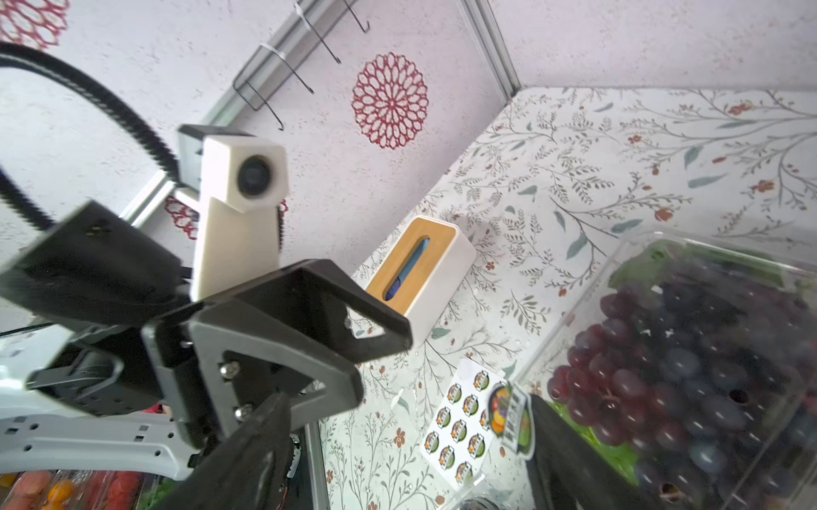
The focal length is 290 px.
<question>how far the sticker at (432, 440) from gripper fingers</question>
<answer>30.0 cm</answer>
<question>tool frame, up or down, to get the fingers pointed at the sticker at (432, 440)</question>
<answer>down</answer>
